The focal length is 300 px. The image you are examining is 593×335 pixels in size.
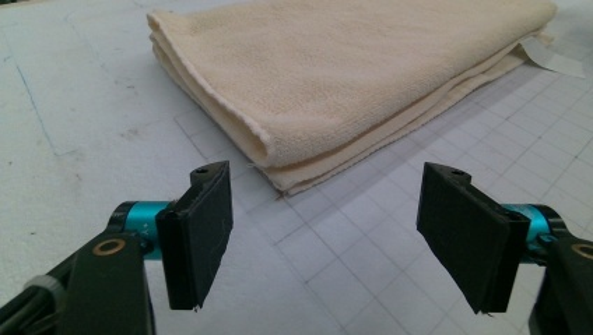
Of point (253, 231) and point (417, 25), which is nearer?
point (253, 231)

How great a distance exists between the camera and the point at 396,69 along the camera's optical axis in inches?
8.27

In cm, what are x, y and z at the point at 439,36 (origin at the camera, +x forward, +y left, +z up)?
(25.3, -12.0, 11.0)

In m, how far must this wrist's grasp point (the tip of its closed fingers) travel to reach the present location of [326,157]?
0.06

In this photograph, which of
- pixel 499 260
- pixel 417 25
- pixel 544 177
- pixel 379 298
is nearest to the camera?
pixel 499 260

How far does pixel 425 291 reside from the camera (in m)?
0.14

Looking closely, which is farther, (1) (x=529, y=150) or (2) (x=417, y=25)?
(2) (x=417, y=25)

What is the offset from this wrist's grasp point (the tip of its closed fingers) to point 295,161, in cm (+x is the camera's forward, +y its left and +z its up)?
(4.6, 1.0, 1.1)

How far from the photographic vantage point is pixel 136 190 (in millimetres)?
165

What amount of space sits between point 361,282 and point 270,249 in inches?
1.77

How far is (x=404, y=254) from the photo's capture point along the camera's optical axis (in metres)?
0.15

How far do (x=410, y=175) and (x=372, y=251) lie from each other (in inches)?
2.36

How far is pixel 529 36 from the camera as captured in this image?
0.923ft

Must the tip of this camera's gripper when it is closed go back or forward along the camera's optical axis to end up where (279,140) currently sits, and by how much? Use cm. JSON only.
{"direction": "forward", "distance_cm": 3.7}

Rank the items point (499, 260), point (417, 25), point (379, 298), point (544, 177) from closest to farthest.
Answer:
1. point (499, 260)
2. point (379, 298)
3. point (544, 177)
4. point (417, 25)

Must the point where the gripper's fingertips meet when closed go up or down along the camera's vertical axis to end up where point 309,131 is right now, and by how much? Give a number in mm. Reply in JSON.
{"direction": "up", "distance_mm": 26}

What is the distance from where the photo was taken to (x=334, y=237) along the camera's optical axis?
0.15 m

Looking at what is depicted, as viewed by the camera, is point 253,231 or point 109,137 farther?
point 109,137

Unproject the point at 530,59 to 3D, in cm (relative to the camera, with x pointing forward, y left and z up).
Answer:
(29.5, -22.9, 10.6)

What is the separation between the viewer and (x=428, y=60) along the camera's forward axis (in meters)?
0.22

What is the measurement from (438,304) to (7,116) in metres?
0.28

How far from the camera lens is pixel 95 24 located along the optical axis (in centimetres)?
29.8

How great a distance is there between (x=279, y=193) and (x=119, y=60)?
0.19 metres

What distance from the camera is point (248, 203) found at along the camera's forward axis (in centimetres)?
16.3

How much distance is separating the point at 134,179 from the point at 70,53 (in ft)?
0.56

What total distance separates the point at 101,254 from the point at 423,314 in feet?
0.41

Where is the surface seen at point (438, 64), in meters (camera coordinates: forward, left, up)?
(0.214, -0.100, 0.073)
